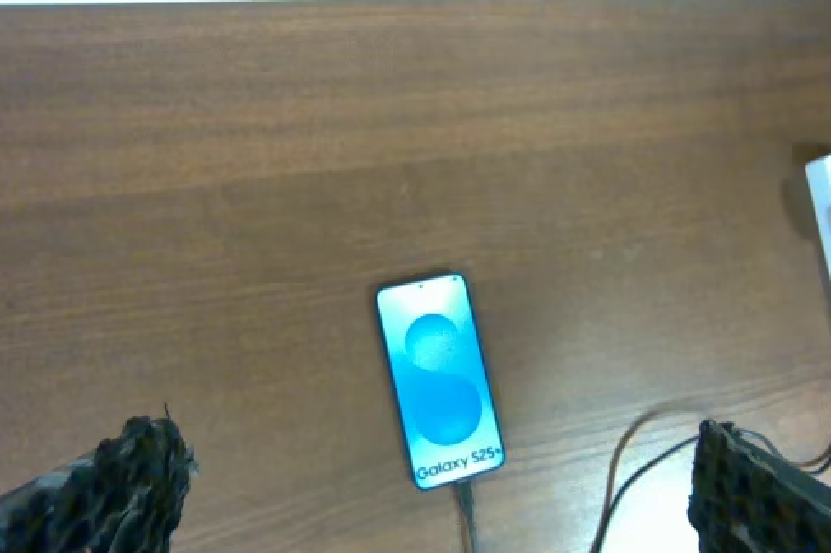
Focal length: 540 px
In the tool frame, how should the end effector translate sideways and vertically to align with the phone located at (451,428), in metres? right by 0.001 metres, down by 0.225 metres
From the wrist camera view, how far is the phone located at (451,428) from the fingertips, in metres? 0.334 metres
